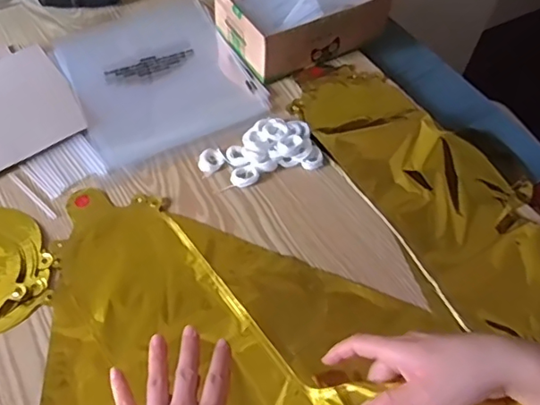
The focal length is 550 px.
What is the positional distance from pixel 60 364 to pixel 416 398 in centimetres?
29.2

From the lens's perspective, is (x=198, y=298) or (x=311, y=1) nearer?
(x=198, y=298)

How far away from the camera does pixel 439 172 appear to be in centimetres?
60.1

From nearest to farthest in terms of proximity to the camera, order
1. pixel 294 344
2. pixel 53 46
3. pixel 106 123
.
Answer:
1. pixel 294 344
2. pixel 106 123
3. pixel 53 46

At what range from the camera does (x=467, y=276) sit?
541mm

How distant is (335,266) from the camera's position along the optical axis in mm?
541

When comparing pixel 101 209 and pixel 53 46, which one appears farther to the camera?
pixel 53 46

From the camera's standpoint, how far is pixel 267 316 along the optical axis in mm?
505

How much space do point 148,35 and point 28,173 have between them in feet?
0.820

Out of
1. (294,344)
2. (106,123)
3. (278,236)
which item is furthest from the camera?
(106,123)

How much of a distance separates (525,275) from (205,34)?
0.471m

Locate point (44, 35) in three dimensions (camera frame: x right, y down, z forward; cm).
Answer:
(-29.9, -22.2, 70.3)

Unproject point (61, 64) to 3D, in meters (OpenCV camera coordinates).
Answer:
(-0.260, -0.172, 0.662)

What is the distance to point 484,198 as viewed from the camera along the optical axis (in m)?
0.587

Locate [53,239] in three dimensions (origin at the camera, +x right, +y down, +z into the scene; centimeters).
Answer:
(-21.7, 3.7, 53.3)

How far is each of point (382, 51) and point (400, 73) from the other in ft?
0.127

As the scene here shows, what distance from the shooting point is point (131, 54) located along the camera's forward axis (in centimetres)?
68.3

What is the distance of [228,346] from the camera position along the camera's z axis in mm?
480

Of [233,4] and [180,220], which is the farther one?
[233,4]

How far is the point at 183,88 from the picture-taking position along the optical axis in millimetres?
671

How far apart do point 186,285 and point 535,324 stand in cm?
32.0

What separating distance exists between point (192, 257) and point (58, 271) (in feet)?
0.425

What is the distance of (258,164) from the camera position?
59.2 centimetres
